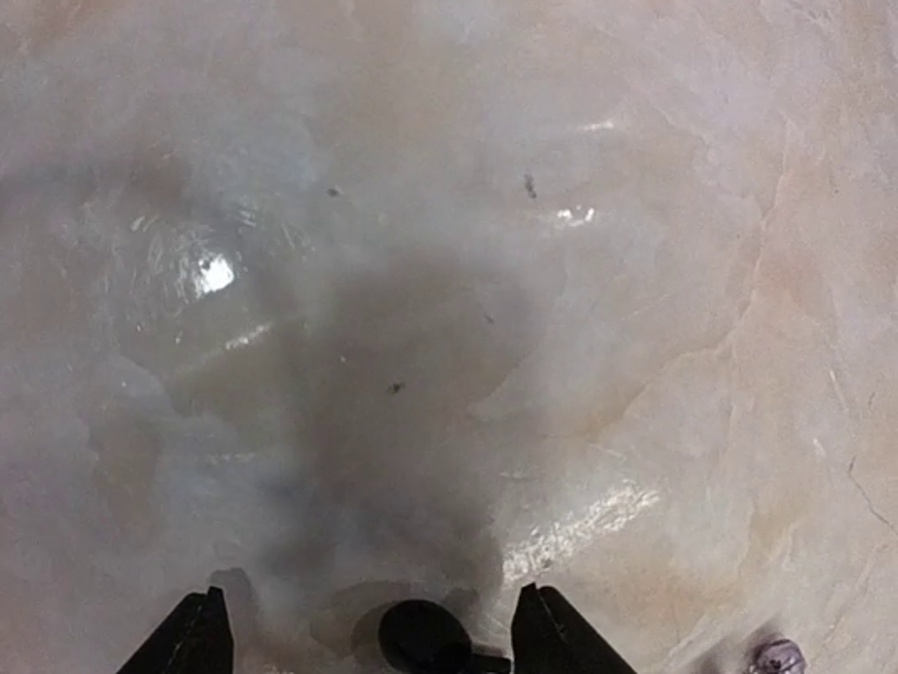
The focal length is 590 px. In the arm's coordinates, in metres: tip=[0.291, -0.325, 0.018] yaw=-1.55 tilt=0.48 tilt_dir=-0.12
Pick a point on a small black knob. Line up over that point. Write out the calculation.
Small black knob: pixel (426, 644)
Where the gripper would land: (366, 594)
Offset right in the picture ≈ 0.011 m
Offset up in the picture ≈ -0.008 m
Picture right, in the arm's axes = (cos(yaw), sin(yaw)) = (cos(-1.55), sin(-1.55)) = (0.021, -1.000)
Picture up, in the arm's axes = (-sin(yaw), cos(yaw)) = (1.000, 0.021)
Move = offset right × picture right + offset up × picture up = 0.011 × (0.021, -1.000) + (-0.008) × (1.000, 0.021) = (-0.008, -0.011) m
Goal = tip + move = (0.291, -0.325) + (-0.008, -0.011) = (0.283, -0.336) m
Length of the move = √((-0.008)² + (-0.011)²) = 0.014 m
Lined up already (within 0.02 m)? 0.014 < 0.02, so yes
